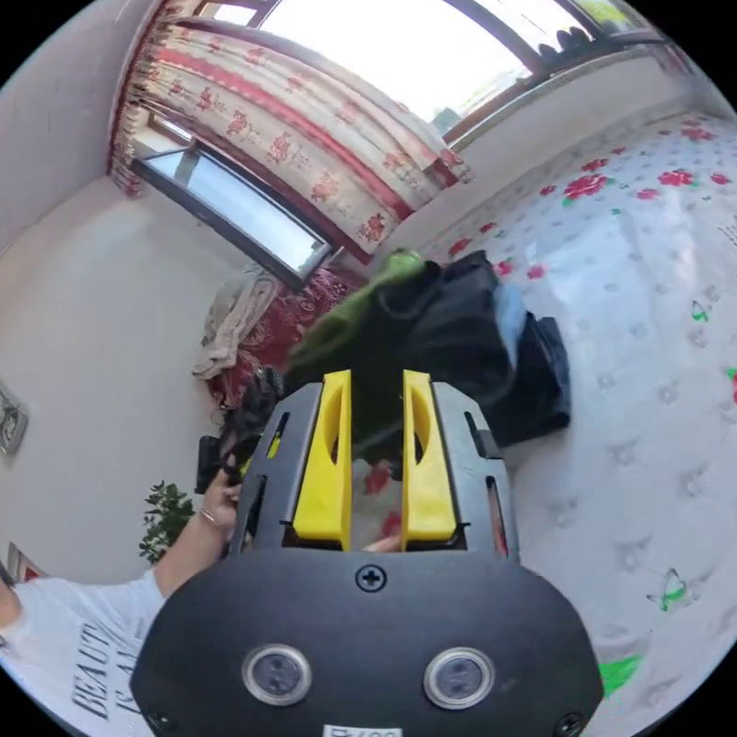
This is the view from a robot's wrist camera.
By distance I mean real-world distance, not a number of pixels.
1. Based on this photo, what's the distance between pixel column 151, row 312 and pixel column 189, row 449? Answer in a sentence.
Pixel column 151, row 312 and pixel column 189, row 449 are 3.5 feet apart.
2. Based on this photo, what's the distance between pixel column 496, row 416 and the green vest at column 351, row 312? Answer in a sentence.
The estimated distance from the green vest at column 351, row 312 to pixel column 496, row 416 is 1.1 feet.
3. Which object has the greater depth, pixel column 151, row 312 or the green vest at column 351, row 312? Answer in a sentence.
Of pixel column 151, row 312 and the green vest at column 351, row 312, the one with the larger depth is pixel column 151, row 312.
4. If I'm looking through this camera, how far away is pixel column 357, row 245? Answer in a sentence.
Along the camera's viewing axis, pixel column 357, row 245 is 5.6 feet out.
5. Between pixel column 151, row 341 and pixel column 452, row 172, which is at greater depth? Answer in a sentence.
Seen from the camera, of pixel column 151, row 341 and pixel column 452, row 172 the further one is pixel column 151, row 341.
6. From the camera, how far is pixel column 505, row 182? Answer in a sentence.
Relative to the camera, pixel column 505, row 182 sits at a depth of 3.9 feet.
7. From this vantage point, how far off is pixel column 189, row 449? Answer in a sentence.
The camera is separated from pixel column 189, row 449 by 4.8 feet.
8. If I drew a straight line from pixel column 151, row 341 to pixel column 505, row 182, how long would it be? Answer in a sentence.
The 3D distance between pixel column 151, row 341 and pixel column 505, row 182 comes to 8.5 feet.
